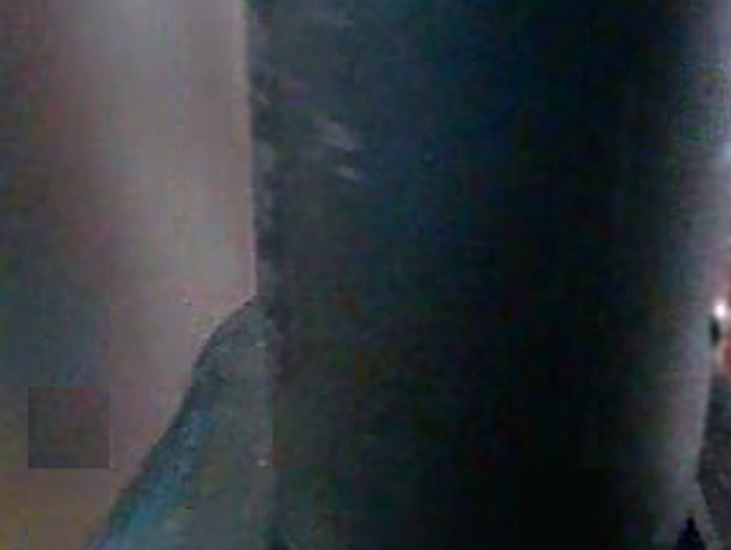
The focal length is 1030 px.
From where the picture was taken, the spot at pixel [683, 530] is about 6 centimetres away.
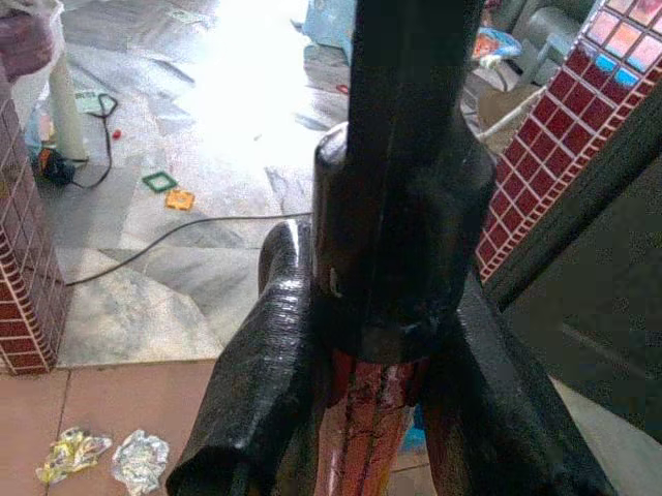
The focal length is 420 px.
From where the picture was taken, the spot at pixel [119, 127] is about 127 centimetres away.
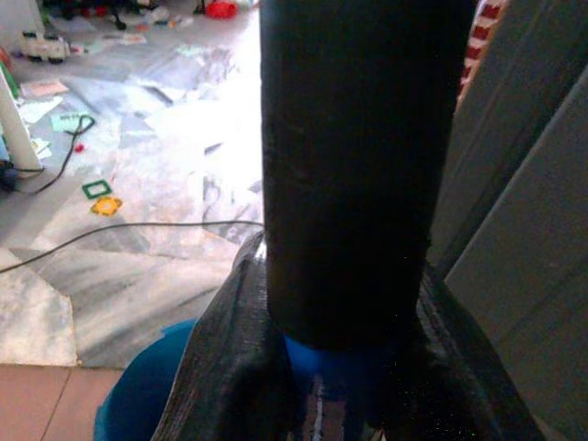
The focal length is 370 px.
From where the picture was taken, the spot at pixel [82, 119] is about 140 centimetres away.
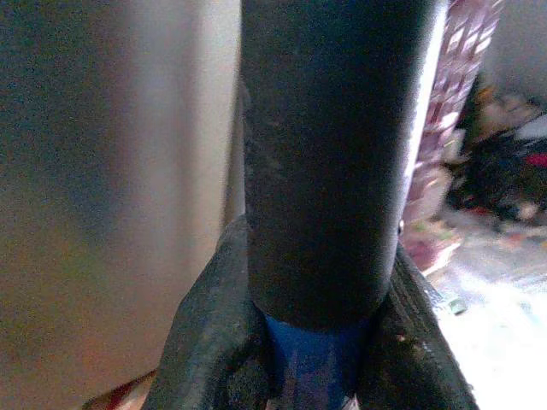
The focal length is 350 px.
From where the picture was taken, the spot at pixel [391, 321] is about 6 centimetres away.
